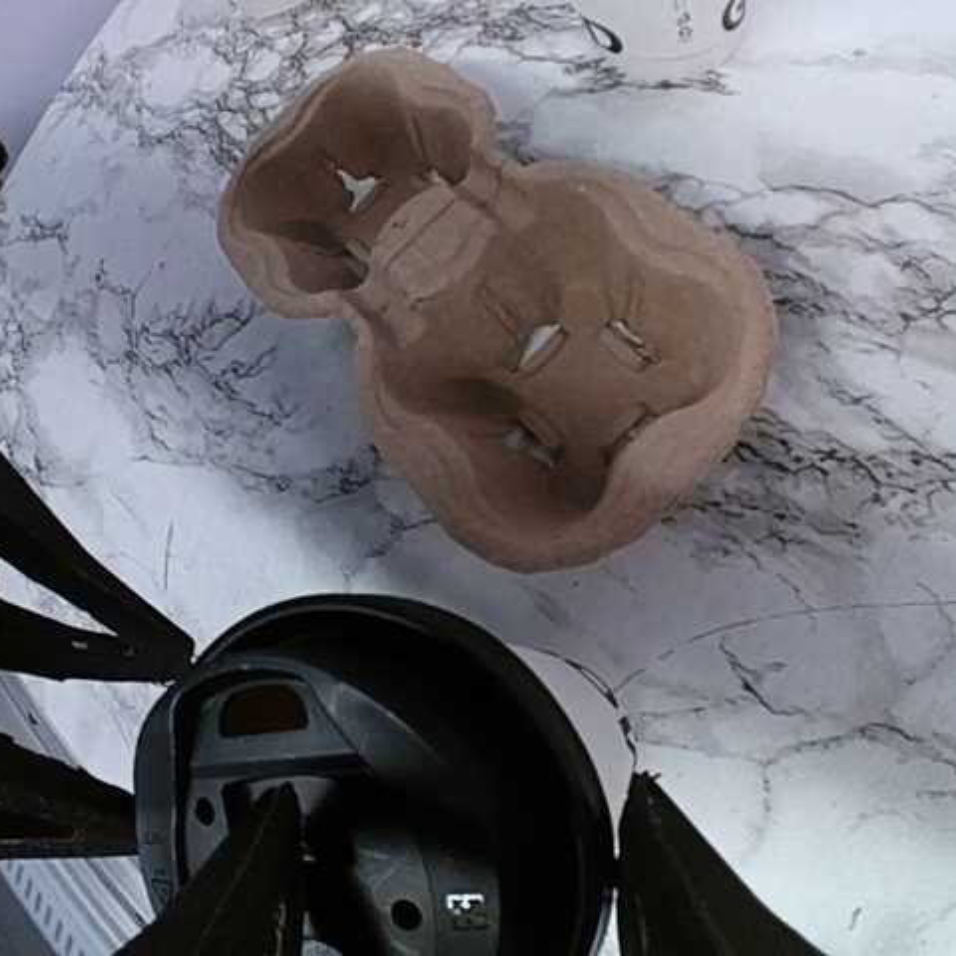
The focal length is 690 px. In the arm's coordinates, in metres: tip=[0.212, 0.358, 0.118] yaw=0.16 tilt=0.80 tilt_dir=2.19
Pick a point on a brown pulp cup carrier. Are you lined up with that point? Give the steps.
Brown pulp cup carrier: pixel (564, 349)
Going straight down, the gripper lands at: (461, 821)
Gap right in the picture ≈ -0.008 m, ignoring height (the point only appears right of the landing spot because of the viewpoint)
Gap up in the picture ≈ 0.119 m
Picture right, in the arm's axes = (cos(yaw), sin(yaw)) = (cos(0.16), sin(0.16)) = (0.987, 0.159)
Picture up, in the arm's axes = (-sin(yaw), cos(yaw)) = (-0.159, 0.987)
Move = gap right · picture right + gap up · picture up = -0.008 · (0.987, 0.159) + 0.119 · (-0.159, 0.987) = (-0.027, 0.116) m
New position = tip + move = (0.212, 0.358) + (-0.027, 0.116) = (0.185, 0.474) m
Distance to move = √((-0.027)² + 0.116²) = 0.119 m
Lined up (within 0.02 m)? 0.119 ≥ 0.02, so no
